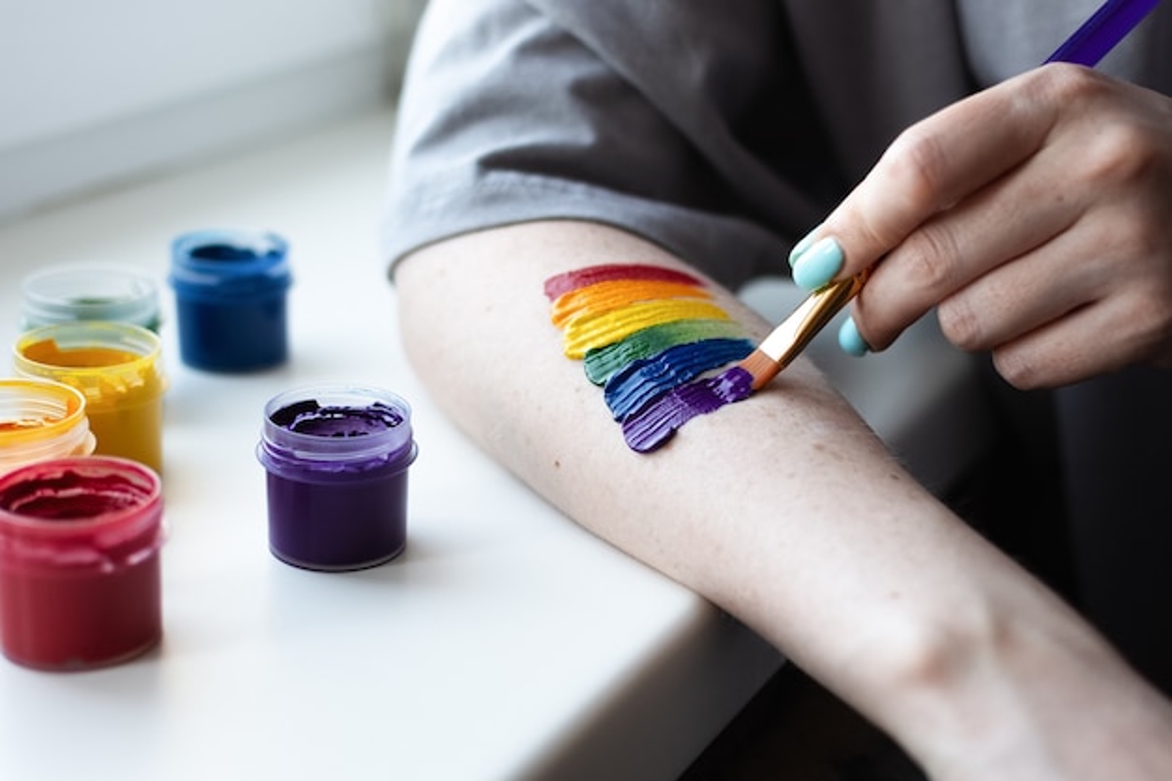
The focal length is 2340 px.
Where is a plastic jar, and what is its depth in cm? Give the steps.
Pixel: (337, 476)
Endpoints: (336, 570), (337, 386)
Size in the image = sqrt((337 - 336)^2 + (570 - 386)^2) = 184 px
Actual size: about 4.3 cm
Depth = focal length * actual size / size in the image = 2340 * 4.3 / 184 = 54.7 cm
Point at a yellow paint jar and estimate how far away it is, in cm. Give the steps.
Pixel: (105, 381)
Endpoints: (43, 326), (161, 437)
Size in the image = sqrt((161 - 43)^2 + (437 - 326)^2) = 162 px
Actual size: about 3.9 cm
Depth = focal length * actual size / size in the image = 2340 * 3.9 / 162 = 56.3 cm
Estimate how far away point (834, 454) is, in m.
0.54
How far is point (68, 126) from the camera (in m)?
0.75
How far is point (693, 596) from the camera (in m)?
0.54
